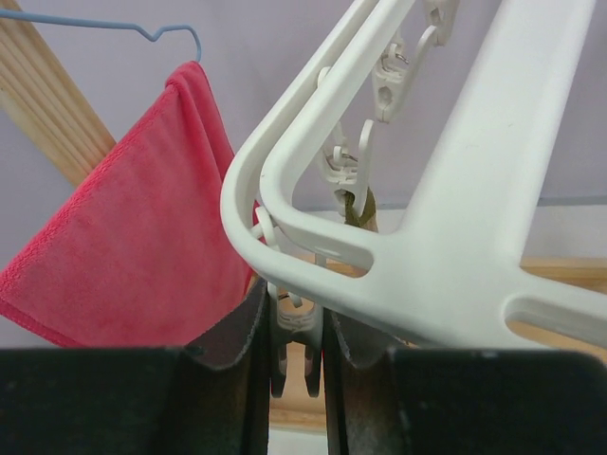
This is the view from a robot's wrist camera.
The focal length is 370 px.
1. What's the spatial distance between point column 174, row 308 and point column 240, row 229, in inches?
11.4 inches
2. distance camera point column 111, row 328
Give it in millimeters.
281 millimeters
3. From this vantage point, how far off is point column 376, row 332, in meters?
0.086 meters
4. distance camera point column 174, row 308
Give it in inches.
14.1 inches
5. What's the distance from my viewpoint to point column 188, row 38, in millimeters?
476 millimeters
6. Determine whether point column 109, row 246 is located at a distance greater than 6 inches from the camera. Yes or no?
yes
